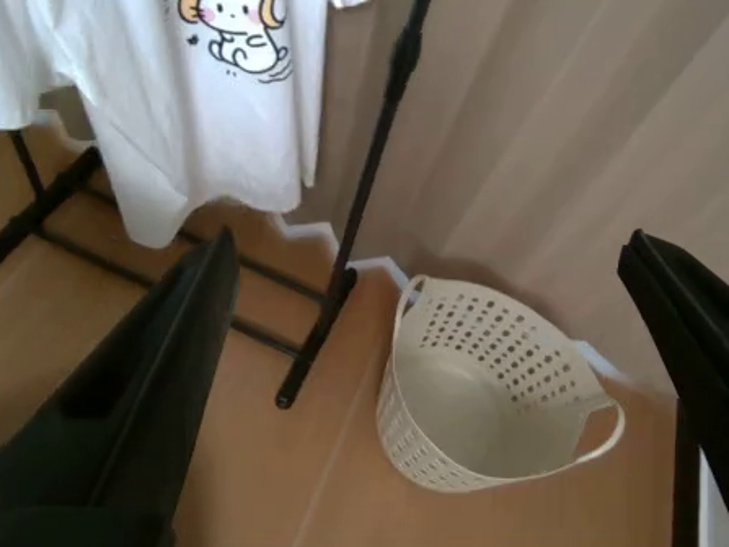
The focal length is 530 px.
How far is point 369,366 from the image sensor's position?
1.224 m

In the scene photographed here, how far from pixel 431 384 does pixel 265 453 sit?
39.0cm

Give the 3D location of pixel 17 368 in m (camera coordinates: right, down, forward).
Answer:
(-0.716, 0.196, 1.116)

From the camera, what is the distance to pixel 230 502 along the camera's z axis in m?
1.027

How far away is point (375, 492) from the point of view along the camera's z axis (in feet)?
3.567

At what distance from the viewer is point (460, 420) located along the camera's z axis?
116.7cm

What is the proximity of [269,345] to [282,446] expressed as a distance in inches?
8.83

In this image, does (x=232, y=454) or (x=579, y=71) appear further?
(x=232, y=454)

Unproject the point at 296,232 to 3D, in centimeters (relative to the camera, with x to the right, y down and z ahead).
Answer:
(-18.1, -10.9, 143.1)

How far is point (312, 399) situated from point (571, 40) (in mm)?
846

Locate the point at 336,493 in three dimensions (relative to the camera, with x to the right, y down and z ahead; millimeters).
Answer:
(-55, 449, 1071)

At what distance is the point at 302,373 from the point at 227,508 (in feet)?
0.989

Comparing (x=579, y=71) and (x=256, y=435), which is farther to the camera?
(x=256, y=435)

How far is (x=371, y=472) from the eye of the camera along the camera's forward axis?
3.621 feet

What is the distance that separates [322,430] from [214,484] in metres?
0.235

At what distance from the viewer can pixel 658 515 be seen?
1161 millimetres

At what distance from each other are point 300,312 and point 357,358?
18.7cm

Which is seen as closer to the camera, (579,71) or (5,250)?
(579,71)

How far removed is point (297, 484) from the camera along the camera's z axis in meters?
1.066

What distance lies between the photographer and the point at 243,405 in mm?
1121

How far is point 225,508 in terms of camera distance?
3.349ft
